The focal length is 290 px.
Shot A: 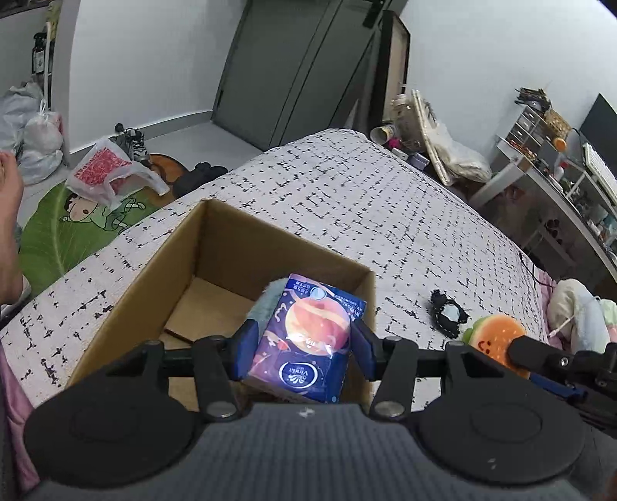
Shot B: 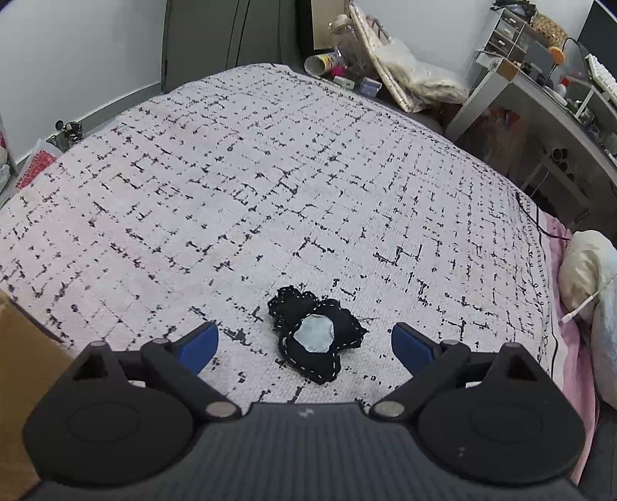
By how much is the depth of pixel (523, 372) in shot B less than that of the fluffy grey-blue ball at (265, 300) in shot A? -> 0.139 m.
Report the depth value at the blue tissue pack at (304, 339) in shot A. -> 0.138 m.
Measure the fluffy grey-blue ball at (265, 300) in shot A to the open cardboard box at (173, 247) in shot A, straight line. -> 0.077 m.
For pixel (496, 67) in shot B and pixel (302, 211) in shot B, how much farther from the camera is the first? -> 0.097 m.
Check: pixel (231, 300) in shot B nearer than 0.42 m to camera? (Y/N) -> Y.
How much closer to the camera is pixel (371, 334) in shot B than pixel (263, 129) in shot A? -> 1.197 m.
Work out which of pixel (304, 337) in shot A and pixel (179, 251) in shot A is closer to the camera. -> Pixel (304, 337) in shot A.
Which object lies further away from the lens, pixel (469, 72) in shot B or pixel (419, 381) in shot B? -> Pixel (469, 72) in shot B.
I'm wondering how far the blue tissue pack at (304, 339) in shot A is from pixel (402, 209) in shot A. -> 0.456 m.
